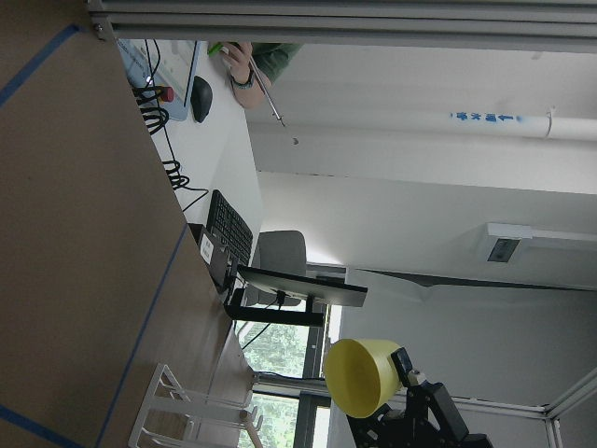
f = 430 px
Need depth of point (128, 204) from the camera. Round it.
approximately 61 centimetres

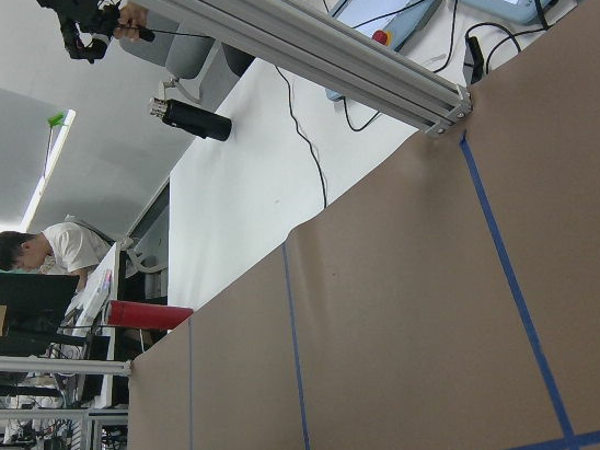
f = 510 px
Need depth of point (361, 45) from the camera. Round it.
approximately 51 centimetres

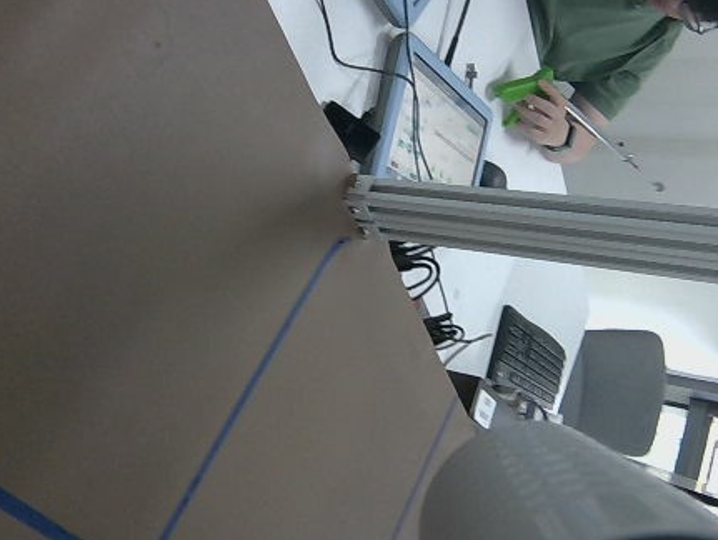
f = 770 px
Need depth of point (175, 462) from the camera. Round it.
approximately 60 centimetres

